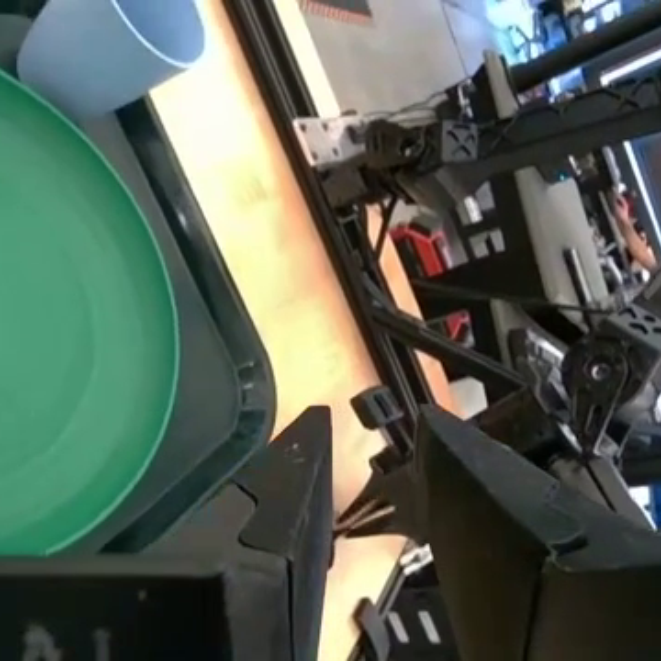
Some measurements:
To line up on the light-blue cup, the camera view shows the gripper should go up.
Counting only the direction the gripper points, the light-blue cup is ahead of the jaw tips by 25.7cm.
For alignment with the light-blue cup, the direction of travel is left.
